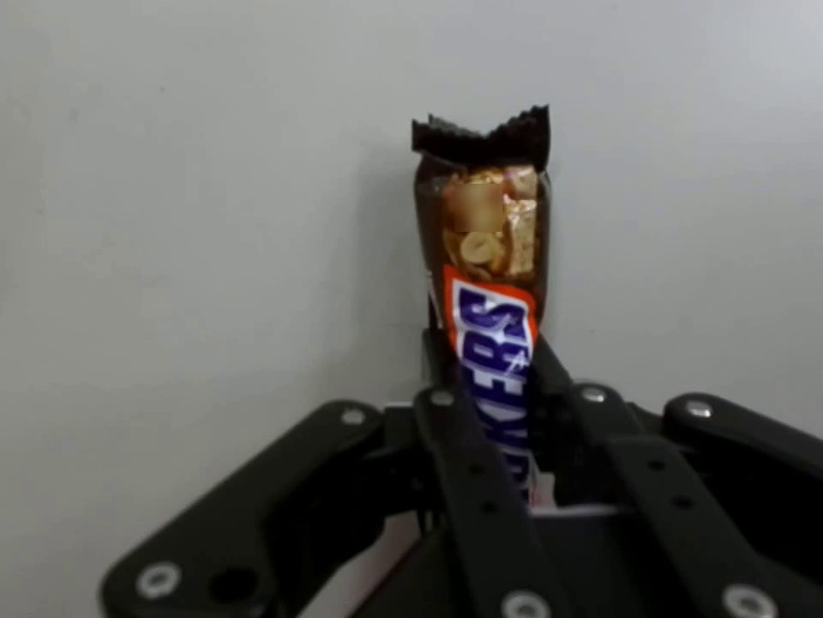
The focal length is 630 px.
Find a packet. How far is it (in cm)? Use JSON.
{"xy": [479, 183], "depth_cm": 14.0}
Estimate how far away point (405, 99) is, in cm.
15.8
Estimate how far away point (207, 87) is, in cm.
15.5
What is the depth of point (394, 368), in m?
0.173
